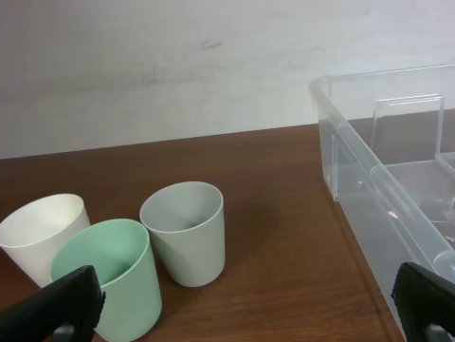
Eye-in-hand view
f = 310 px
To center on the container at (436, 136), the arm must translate right.
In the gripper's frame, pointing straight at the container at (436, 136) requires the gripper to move down.
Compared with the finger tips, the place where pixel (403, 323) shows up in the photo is lower.
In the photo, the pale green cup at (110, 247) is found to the left of the gripper.
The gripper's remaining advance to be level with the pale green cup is 15.1 centimetres.
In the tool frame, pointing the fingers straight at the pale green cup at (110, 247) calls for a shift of 13.0 centimetres to the left and 11.4 centimetres down.
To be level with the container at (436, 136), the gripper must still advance 34.6 centimetres.
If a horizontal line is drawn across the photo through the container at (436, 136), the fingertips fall below it.
